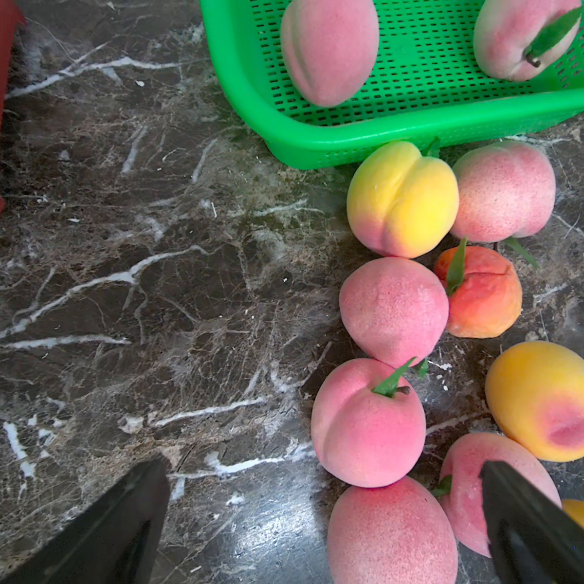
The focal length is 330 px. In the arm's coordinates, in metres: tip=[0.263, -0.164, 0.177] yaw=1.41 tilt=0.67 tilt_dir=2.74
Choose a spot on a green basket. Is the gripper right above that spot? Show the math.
Green basket: pixel (427, 96)
Spot straight below the gripper: (282, 398)
Error right in the picture ≈ 0.135 m
Error up in the picture ≈ 0.265 m
Picture right, in the arm's axes = (cos(yaw), sin(yaw)) = (cos(1.41), sin(1.41)) = (0.160, 0.987)
Picture up, in the arm's axes = (-sin(yaw), cos(yaw)) = (-0.987, 0.160)
Move = error right × picture right + error up × picture up = 0.135 × (0.160, 0.987) + 0.265 × (-0.987, 0.160) = (-0.240, 0.176) m
Goal = tip + move = (0.263, -0.164) + (-0.240, 0.176) = (0.023, 0.012) m
Length of the move = √((-0.240)² + 0.176²) = 0.298 m
Lined up (within 0.02 m)? 0.298 ≥ 0.02, so no
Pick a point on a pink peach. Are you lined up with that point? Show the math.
Pink peach: pixel (391, 540)
Spot straight below the gripper: (282, 398)
Error right in the picture ≈ 0.062 m
Error up in the picture ≈ -0.069 m
Picture right, in the arm's axes = (cos(yaw), sin(yaw)) = (cos(1.41), sin(1.41)) = (0.160, 0.987)
Picture up, in the arm's axes = (-sin(yaw), cos(yaw)) = (-0.987, 0.160)
Move = error right × picture right + error up × picture up = 0.062 × (0.160, 0.987) + (-0.069) × (-0.987, 0.160) = (0.078, 0.050) m
Goal = tip + move = (0.263, -0.164) + (0.078, 0.050) = (0.341, -0.114) m
Length of the move = √(0.078² + 0.050²) = 0.093 m
Lined up (within 0.02 m)? 0.093 ≥ 0.02, so no
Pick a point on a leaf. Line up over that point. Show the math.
Leaf: pixel (456, 268)
Spot straight below the gripper: (282, 398)
Error right in the picture ≈ 0.125 m
Error up in the picture ≈ 0.092 m
Picture right, in the arm's axes = (cos(yaw), sin(yaw)) = (cos(1.41), sin(1.41)) = (0.160, 0.987)
Picture up, in the arm's axes = (-sin(yaw), cos(yaw)) = (-0.987, 0.160)
Move = error right × picture right + error up × picture up = 0.125 × (0.160, 0.987) + 0.092 × (-0.987, 0.160) = (-0.071, 0.138) m
Goal = tip + move = (0.263, -0.164) + (-0.071, 0.138) = (0.192, -0.026) m
Length of the move = √((-0.071)² + 0.138²) = 0.155 m
Lined up to begin with (within 0.02 m)? 0.155 ≥ 0.02, so no
